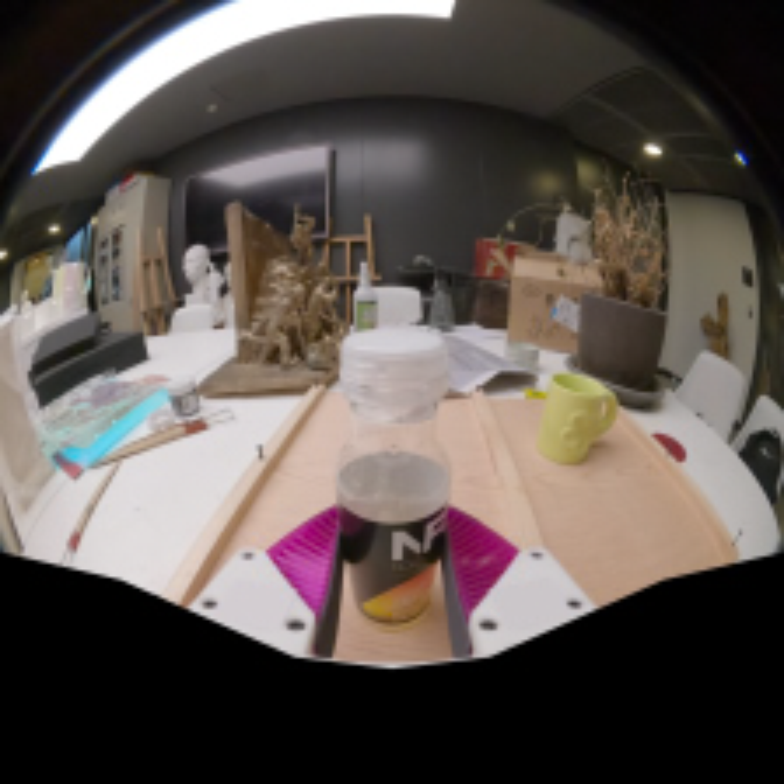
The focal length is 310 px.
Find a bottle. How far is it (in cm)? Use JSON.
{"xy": [393, 470], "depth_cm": 10.3}
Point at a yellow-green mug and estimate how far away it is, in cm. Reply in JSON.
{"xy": [579, 411], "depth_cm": 30.5}
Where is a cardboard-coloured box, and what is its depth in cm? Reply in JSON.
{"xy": [544, 288], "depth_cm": 78.3}
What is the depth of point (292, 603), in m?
0.07
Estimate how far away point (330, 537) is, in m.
0.12
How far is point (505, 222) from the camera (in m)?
2.24
